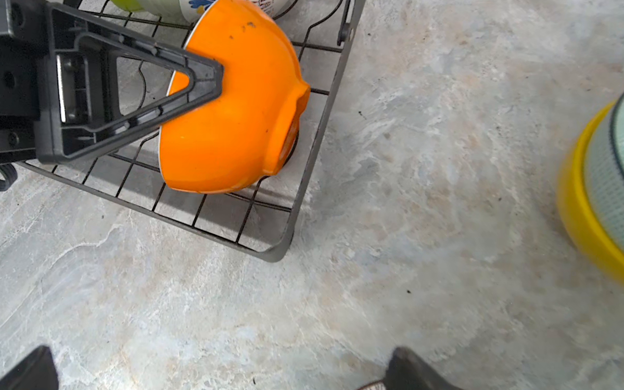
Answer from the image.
- Which is the more distant of the spot at pixel (59, 119) and the spot at pixel (7, 293)?
1) the spot at pixel (7, 293)
2) the spot at pixel (59, 119)
- 1) the spot at pixel (7, 293)
- How far is the spot at pixel (68, 350) from where the picture was taken?
1) 0.373 metres
2) 0.252 metres
- 2) 0.252 metres
- Is the spot at pixel (398, 208) at less than 0.42 metres from the camera?
1) Yes
2) No
- 1) Yes
- Estimate depth: the spot at pixel (337, 324).
1) 0.437 metres
2) 0.153 metres
3) 0.258 metres
- 3) 0.258 metres
- Quick one: depth of the spot at pixel (336, 330)?
1) 0.130 metres
2) 0.257 metres
- 2) 0.257 metres
- Check whether the distance from the camera to the spot at pixel (599, 303) exceeds 0.59 metres.
1) No
2) Yes
- 1) No
